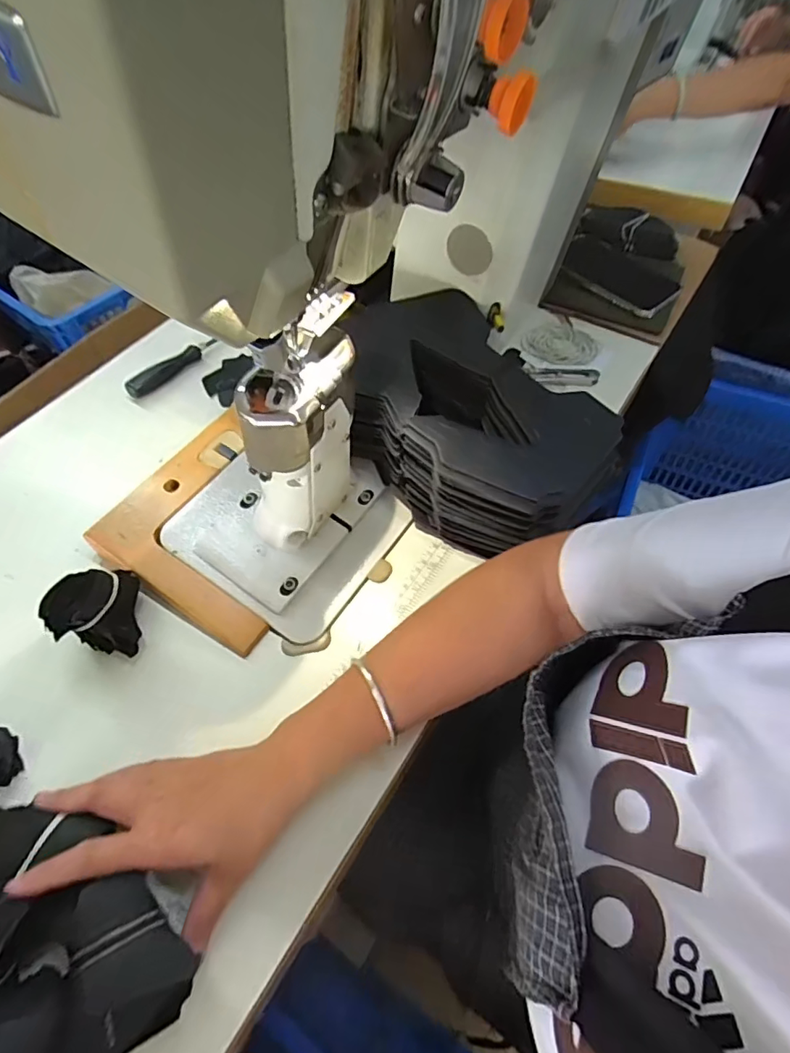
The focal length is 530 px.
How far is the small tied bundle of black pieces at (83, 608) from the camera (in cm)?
42.8
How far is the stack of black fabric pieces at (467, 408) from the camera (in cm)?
49.2
